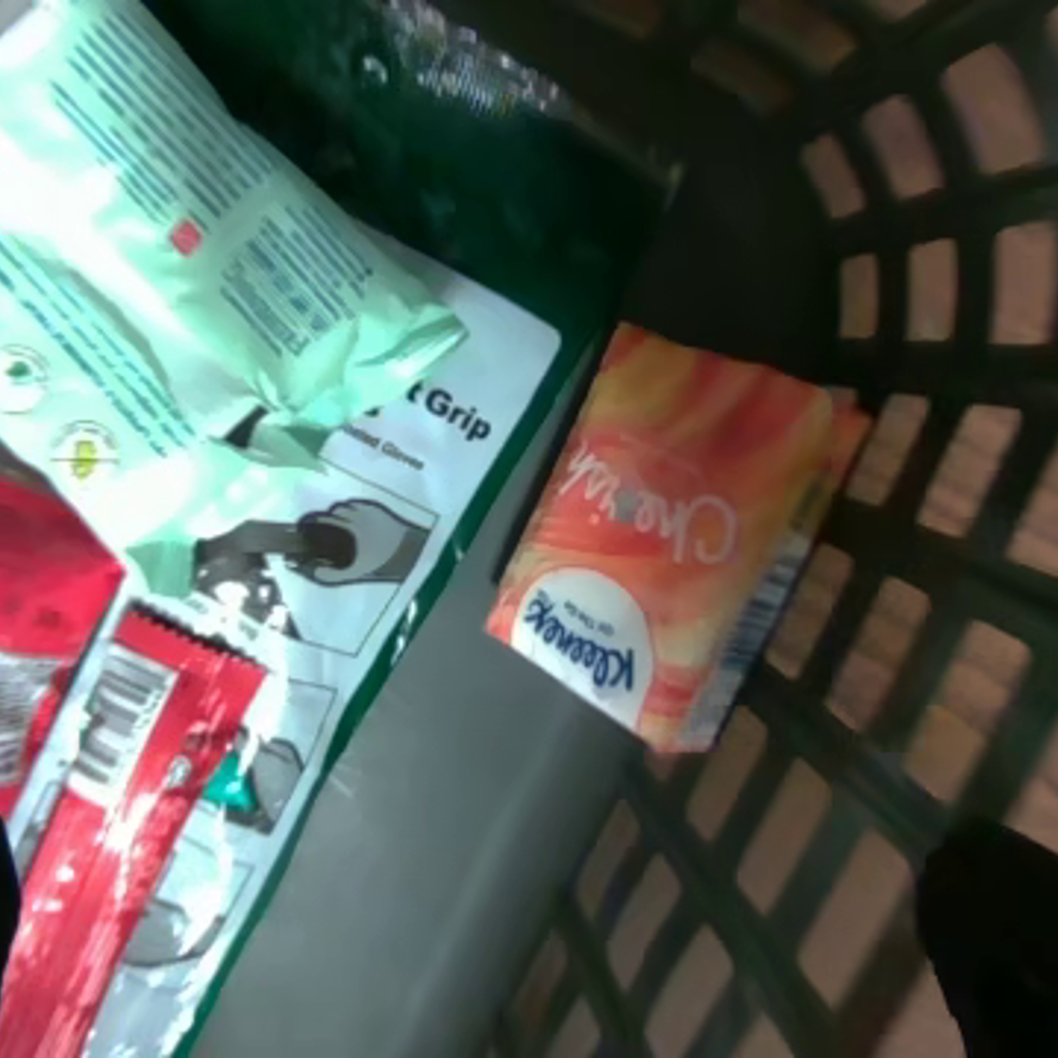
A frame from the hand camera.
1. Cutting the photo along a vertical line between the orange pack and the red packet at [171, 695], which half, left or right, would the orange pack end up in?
Right
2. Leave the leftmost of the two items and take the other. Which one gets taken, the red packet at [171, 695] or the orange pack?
The orange pack
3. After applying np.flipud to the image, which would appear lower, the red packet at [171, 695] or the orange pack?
The orange pack
